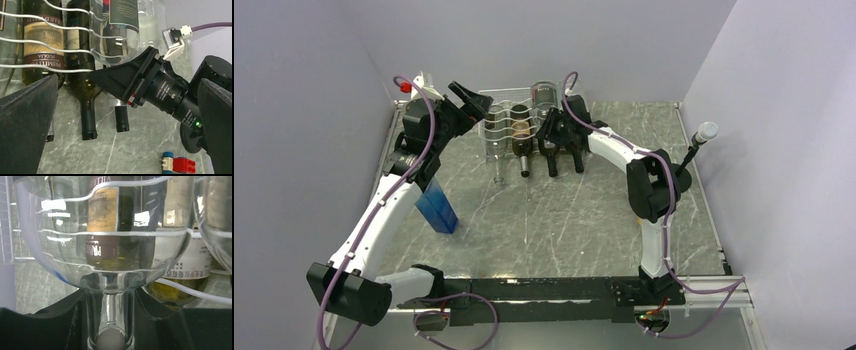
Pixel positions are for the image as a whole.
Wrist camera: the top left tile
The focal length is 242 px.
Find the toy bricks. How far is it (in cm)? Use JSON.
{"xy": [179, 166], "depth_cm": 63.4}
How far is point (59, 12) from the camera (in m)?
0.461
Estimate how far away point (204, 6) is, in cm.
76.8
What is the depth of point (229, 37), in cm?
90.2
